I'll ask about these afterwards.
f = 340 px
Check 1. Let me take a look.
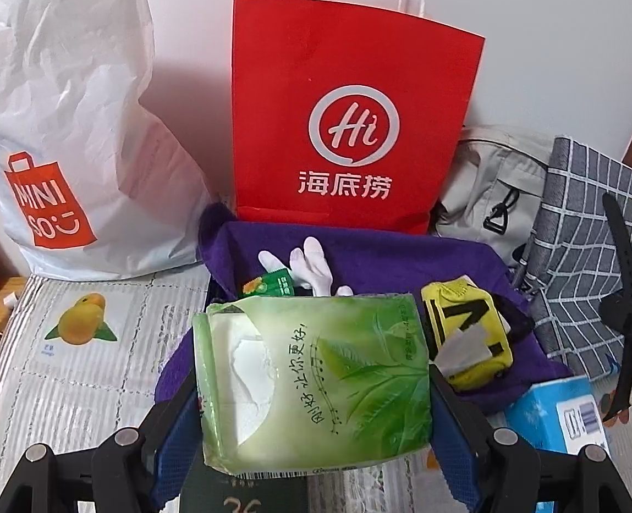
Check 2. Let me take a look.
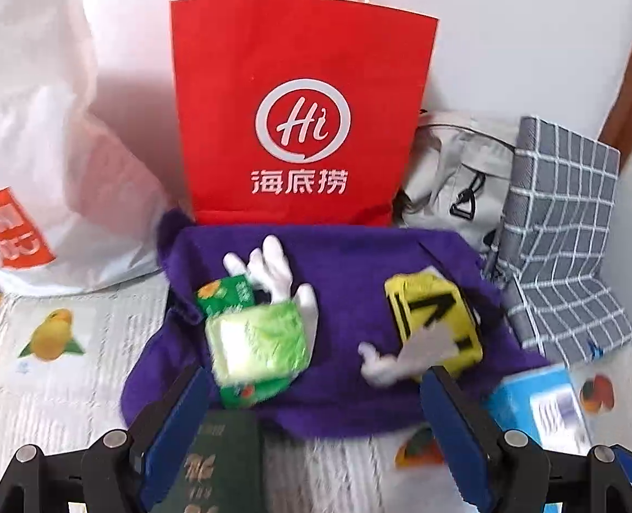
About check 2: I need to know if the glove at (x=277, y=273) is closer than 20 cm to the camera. No.
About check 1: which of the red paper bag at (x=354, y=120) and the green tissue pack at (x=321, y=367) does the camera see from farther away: The red paper bag.
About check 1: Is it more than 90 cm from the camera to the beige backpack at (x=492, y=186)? No.
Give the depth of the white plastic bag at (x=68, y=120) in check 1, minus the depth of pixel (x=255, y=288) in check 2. -13 cm.
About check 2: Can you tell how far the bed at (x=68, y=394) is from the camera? About 23 cm.
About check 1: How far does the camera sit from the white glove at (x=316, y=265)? About 33 cm.
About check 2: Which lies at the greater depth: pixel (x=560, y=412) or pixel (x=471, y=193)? Pixel (x=471, y=193).
